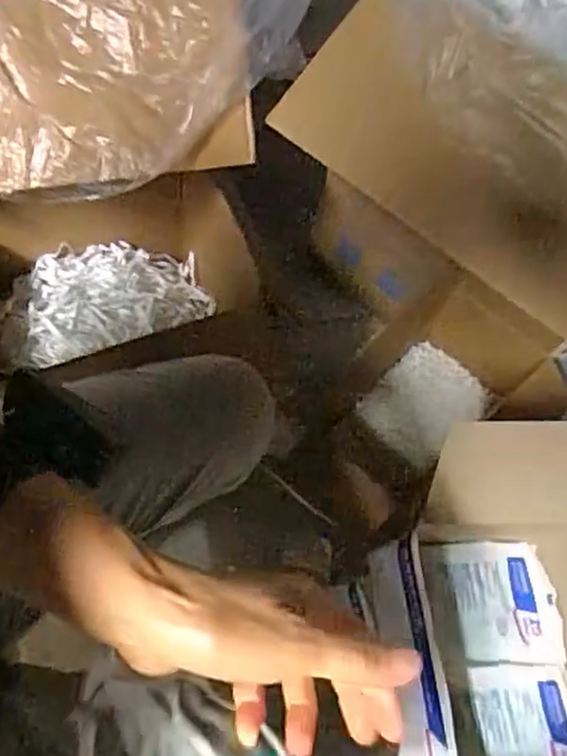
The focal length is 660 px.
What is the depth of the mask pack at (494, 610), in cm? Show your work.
Opposite edges: (428, 596), (556, 596)
True size ≈ 14.4 cm
Apparent size = 556 - 428 = 128 px
Distance from the camera = focal length * true size / apparent size = 660 * 14.4 / 128 = 74.2 cm
